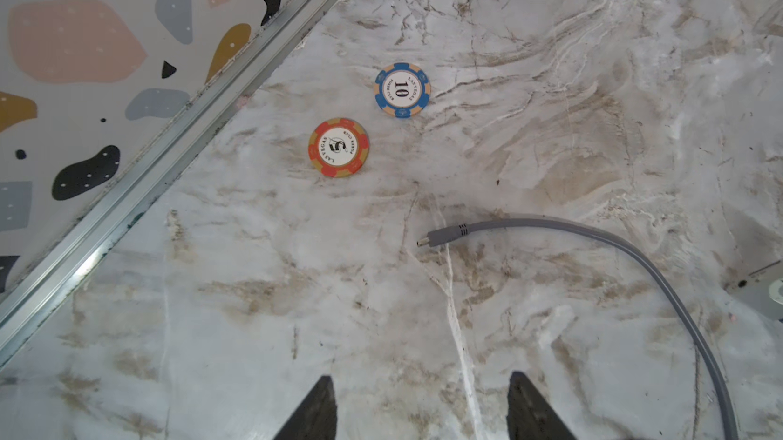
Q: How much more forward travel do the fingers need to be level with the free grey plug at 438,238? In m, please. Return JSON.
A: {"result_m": 0.108}
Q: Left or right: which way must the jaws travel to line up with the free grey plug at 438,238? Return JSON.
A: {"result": "right"}
